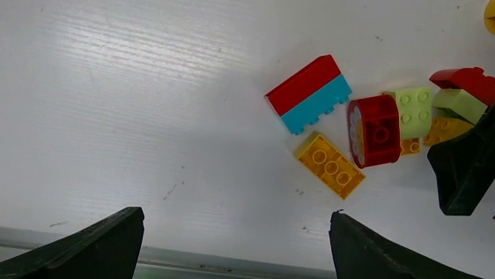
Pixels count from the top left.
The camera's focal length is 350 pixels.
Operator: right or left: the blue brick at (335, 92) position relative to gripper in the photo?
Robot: Right
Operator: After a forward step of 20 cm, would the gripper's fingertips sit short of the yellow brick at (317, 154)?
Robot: No
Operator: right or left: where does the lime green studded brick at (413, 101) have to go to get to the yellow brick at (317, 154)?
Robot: Left
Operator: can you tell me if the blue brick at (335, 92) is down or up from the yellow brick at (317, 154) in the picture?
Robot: Up
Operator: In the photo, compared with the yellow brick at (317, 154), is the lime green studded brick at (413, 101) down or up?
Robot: Up
